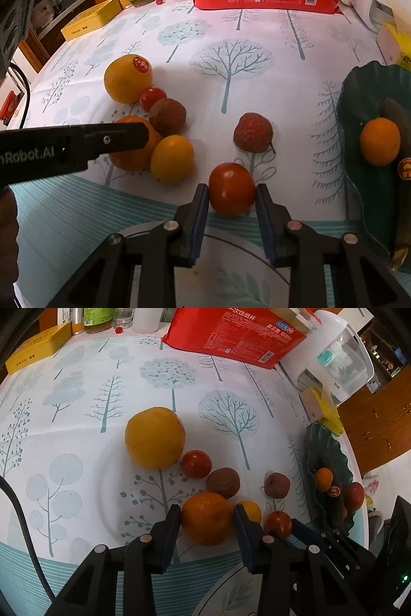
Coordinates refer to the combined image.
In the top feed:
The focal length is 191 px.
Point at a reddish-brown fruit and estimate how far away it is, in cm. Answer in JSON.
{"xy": [252, 131], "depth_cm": 13.4}
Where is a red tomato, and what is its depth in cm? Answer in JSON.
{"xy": [231, 188], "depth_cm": 11.2}
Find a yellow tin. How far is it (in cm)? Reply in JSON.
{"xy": [90, 19], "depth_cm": 30.7}
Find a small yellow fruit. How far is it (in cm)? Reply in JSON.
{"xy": [172, 158], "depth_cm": 12.7}
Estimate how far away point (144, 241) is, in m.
0.07
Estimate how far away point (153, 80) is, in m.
0.20
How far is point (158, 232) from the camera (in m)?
0.07
